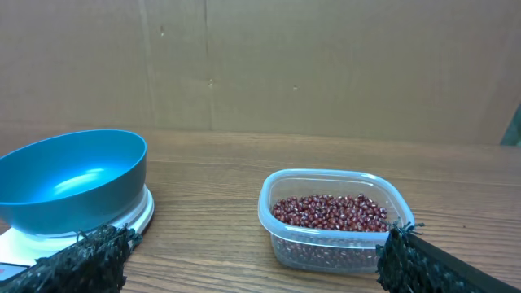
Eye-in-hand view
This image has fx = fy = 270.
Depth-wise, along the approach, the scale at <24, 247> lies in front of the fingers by 14.5 centimeters.
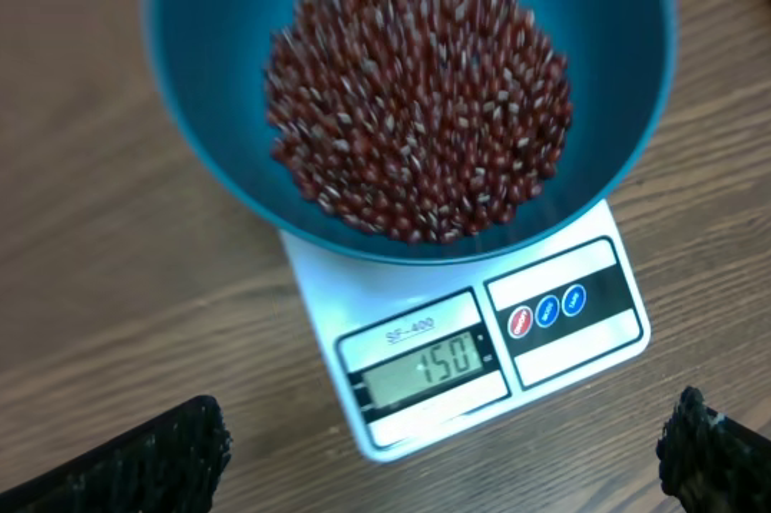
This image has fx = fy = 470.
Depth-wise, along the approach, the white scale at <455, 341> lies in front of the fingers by 10.8 centimeters.
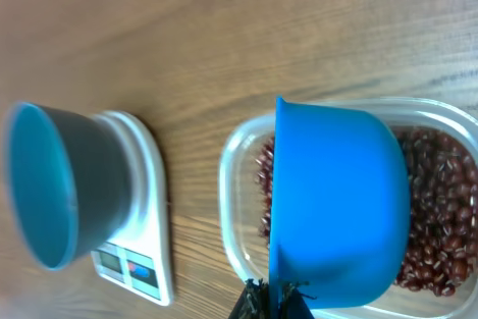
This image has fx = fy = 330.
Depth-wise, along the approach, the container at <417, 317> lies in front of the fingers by 5.3 centimeters.
